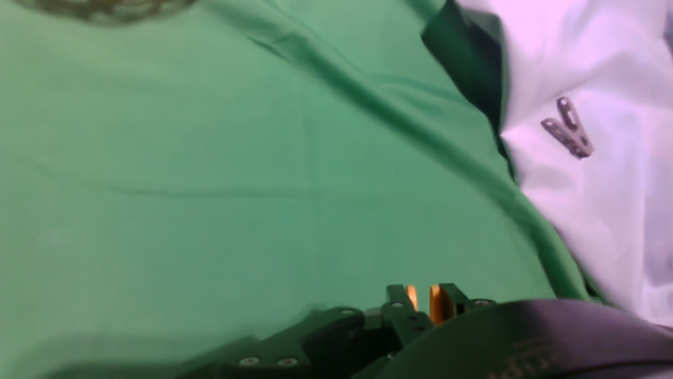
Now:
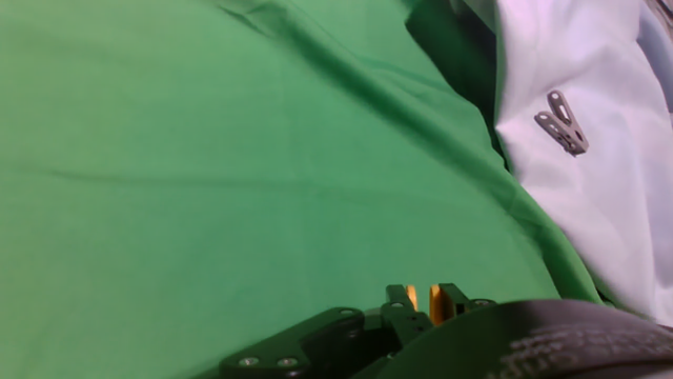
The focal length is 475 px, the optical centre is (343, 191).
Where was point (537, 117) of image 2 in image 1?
[544, 123]
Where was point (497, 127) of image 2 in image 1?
[502, 135]
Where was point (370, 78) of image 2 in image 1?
[380, 96]
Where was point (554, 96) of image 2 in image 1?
[563, 102]
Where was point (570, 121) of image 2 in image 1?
[576, 126]
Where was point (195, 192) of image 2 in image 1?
[224, 203]
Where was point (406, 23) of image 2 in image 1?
[421, 35]
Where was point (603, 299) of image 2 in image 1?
[591, 294]
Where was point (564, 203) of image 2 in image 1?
[563, 204]
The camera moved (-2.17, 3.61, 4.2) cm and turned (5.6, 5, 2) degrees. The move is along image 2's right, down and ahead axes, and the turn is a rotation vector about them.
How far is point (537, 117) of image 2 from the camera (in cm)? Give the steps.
In image 1: (544, 123)
Lens distortion: small
Without the rotation = (544, 123) rotated by (-5.6, -5, -2) degrees = (494, 165)
Disparity in y = 165 - 117 = 48 px
Pixels from centre = 165 - 191 = -26 px
Depth = (focal length * move down - pixels from centre * move ahead) / disparity = (475 * 3.61 - (-26) * 4.2) / 48 = (1714.75 - (-109.2)) / 48 = 1823.95 / 48 = 38.0 cm
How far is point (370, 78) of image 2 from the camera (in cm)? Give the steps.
In image 1: (380, 96)
Lens distortion: small
Without the rotation = (380, 96) rotated by (-5.6, -5, -2) degrees = (336, 143)
Disparity in y = 143 - 78 = 65 px
Pixels from centre = 143 - 191 = -48 px
Depth = (focal length * move down - pixels from centre * move ahead) / disparity = (475 * 3.61 - (-48) * 4.2) / 65 = (1714.75 - (-201.6)) / 65 = 1916.35 / 65 = 29.5 cm
